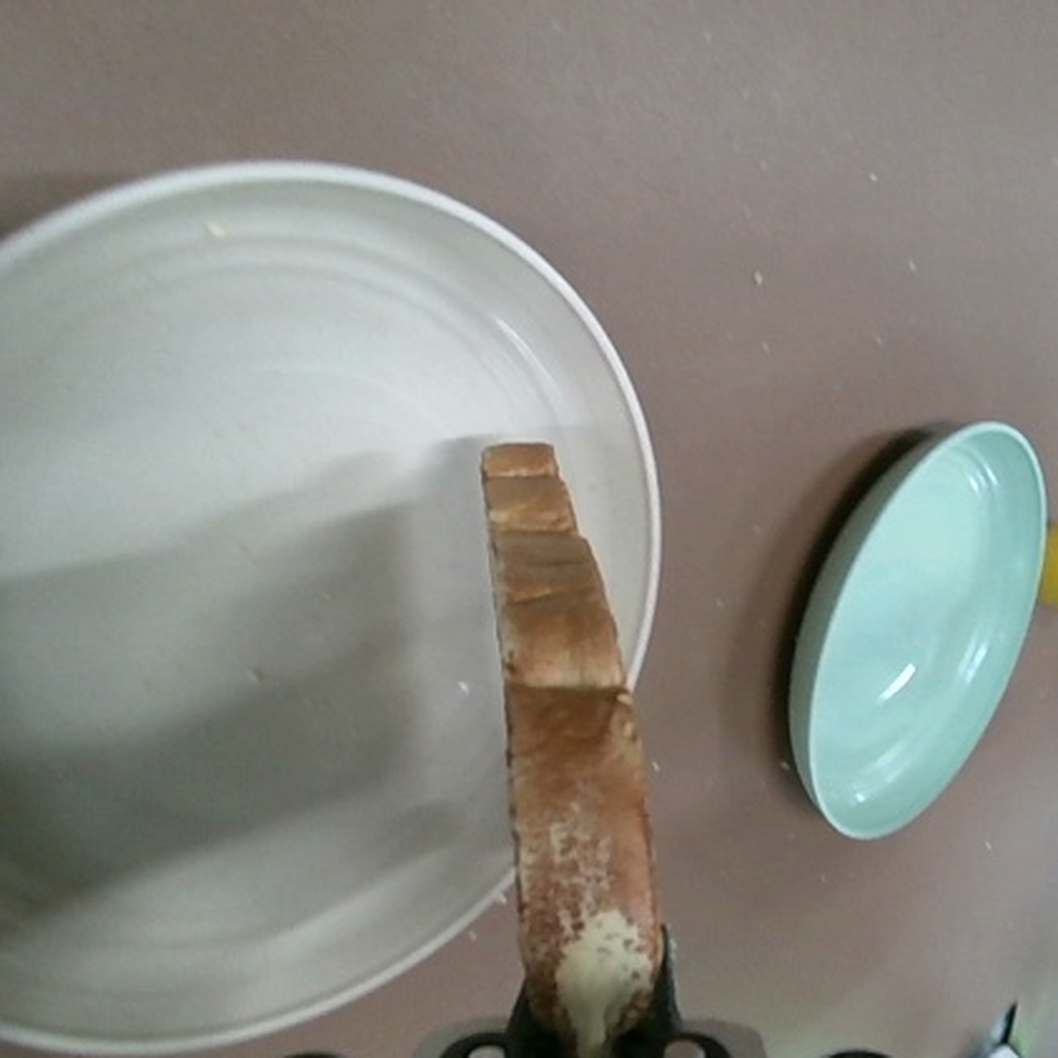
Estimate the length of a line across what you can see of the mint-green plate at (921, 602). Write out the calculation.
Physical size ≈ 19.5 cm
Edges: (840, 829), (987, 424)
Apparent size = √((987 - 840)² + (829 - 424)²) = 431 px
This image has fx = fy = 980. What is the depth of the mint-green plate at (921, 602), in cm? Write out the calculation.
Depth = focal length × physical size / apparent size = 980 × 19.5 / 431 = 44.3 cm
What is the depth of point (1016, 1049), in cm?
94.4
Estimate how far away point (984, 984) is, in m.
0.80
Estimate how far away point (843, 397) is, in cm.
38.3
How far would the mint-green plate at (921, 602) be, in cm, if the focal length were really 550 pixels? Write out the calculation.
Depth = focal length × physical size / apparent size = 550 × 19.5 / 431 = 24.9 cm
